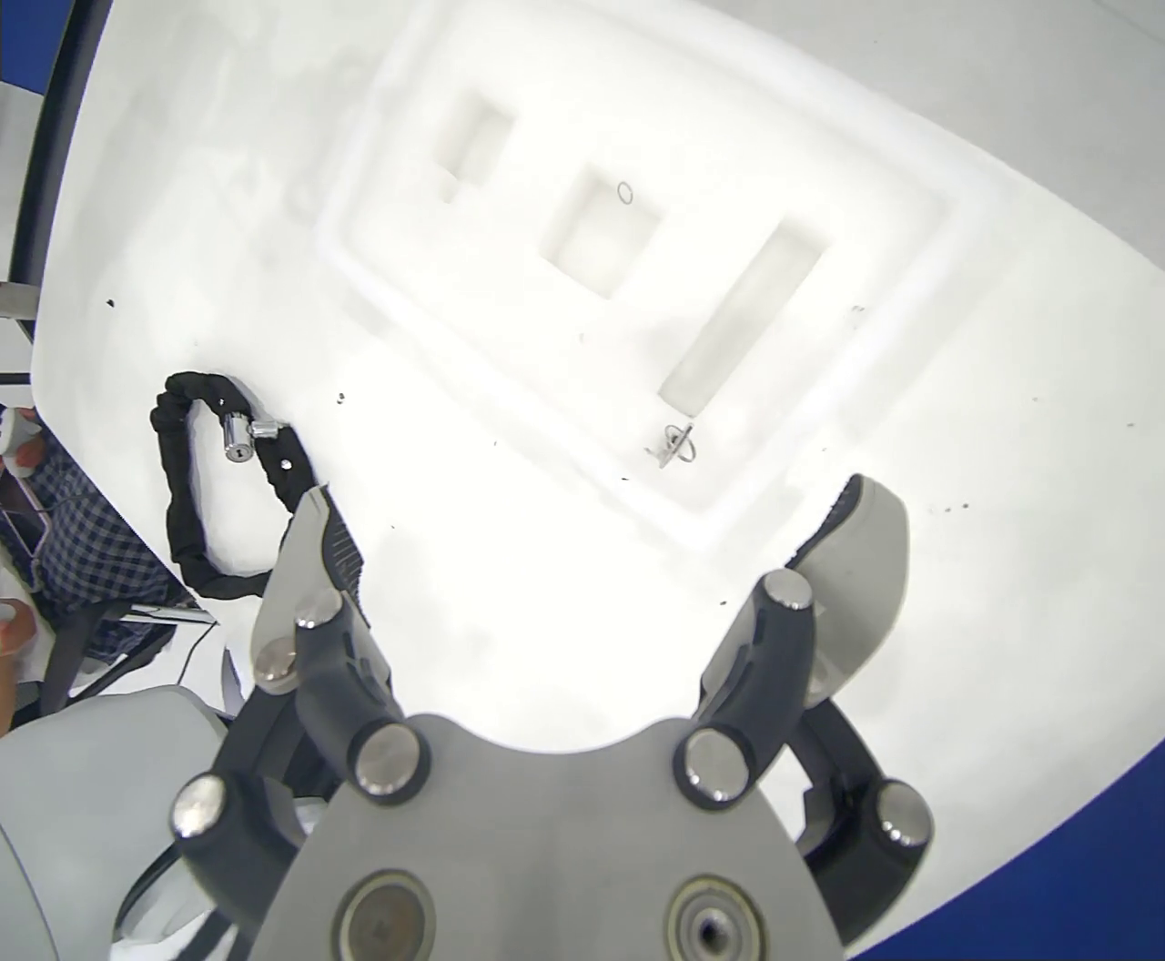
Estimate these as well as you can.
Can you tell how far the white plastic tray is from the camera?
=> 21 cm
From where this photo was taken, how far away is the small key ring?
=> 22 cm
